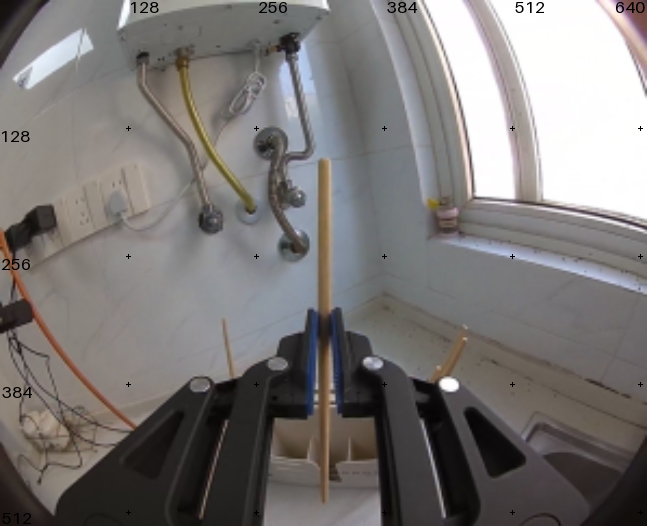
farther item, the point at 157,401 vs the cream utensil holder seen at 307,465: point at 157,401
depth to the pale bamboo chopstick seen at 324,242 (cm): 12.7
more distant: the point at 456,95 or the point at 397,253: point at 397,253
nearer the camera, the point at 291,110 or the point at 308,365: point at 308,365
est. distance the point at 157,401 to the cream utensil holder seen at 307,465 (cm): 41.7
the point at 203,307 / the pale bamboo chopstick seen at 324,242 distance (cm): 39.8
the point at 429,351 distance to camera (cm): 45.7
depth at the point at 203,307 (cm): 43.4
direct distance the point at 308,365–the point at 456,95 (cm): 52.9
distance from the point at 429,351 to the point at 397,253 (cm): 23.7
